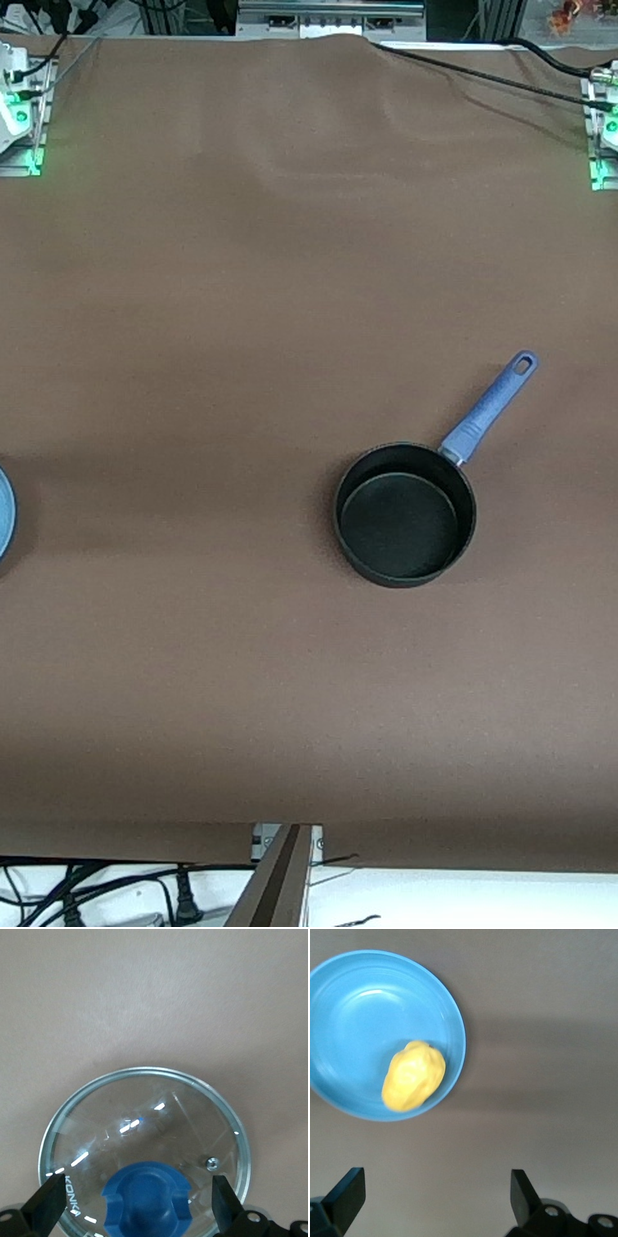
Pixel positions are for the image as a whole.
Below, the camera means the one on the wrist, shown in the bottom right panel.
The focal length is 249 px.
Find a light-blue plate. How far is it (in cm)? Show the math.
Pixel: (347, 1025)
Edge pixels: (331, 1103), (422, 966)
Size in pixels = √((422 - 331)² + (1103 - 966)²) = 164 px
True size ≈ 19.9 cm
Depth = focal length · true size / size in pixels = 249 · 19.9 / 164 = 30.2 cm
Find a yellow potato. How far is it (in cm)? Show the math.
Pixel: (413, 1075)
Edge pixels: (392, 1110), (431, 1047)
Size in pixels = √((431 - 392)² + (1110 - 1047)²) = 74 px
True size ≈ 8.7 cm
Depth = focal length · true size / size in pixels = 249 · 8.7 / 74 = 29.3 cm
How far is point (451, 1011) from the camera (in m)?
0.292
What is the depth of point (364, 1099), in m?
0.326
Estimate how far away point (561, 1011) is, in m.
0.308
